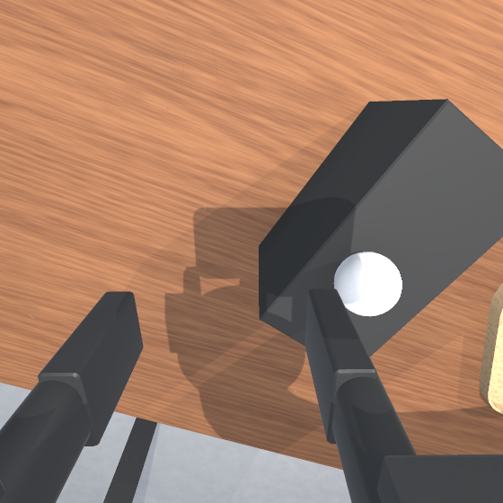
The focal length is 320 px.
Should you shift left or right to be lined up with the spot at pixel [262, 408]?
right
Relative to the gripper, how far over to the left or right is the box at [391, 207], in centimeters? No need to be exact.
right 6 centimeters
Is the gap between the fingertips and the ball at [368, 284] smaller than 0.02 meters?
no
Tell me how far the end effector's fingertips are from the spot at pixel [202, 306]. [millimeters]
about 155 millimeters
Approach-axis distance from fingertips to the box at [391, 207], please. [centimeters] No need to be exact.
about 4 centimeters
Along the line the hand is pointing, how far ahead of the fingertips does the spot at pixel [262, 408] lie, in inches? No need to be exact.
about 5 inches
